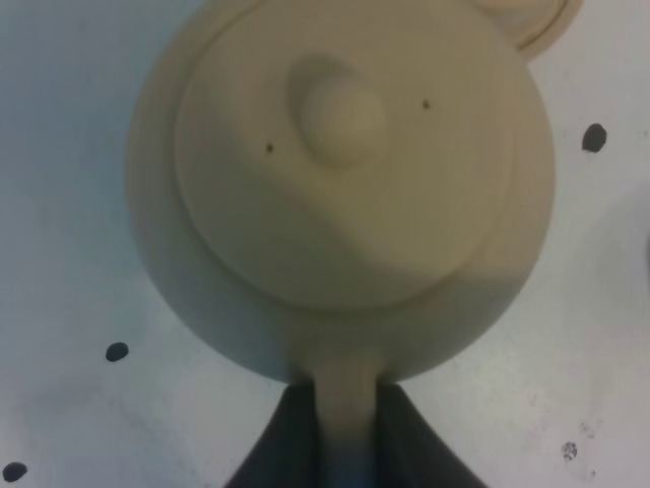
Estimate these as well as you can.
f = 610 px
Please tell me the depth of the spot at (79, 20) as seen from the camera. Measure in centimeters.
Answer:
19.8
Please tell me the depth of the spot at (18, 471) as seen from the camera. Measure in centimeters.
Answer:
22.2
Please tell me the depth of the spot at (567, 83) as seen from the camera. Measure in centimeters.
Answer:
20.6
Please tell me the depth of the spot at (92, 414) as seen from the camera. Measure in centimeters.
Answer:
21.9
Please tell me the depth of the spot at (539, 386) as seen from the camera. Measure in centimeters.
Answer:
22.1
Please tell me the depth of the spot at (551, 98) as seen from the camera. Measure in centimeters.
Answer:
20.6
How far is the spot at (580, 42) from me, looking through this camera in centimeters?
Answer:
20.3
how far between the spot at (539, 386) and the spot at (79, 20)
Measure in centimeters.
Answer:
19.8
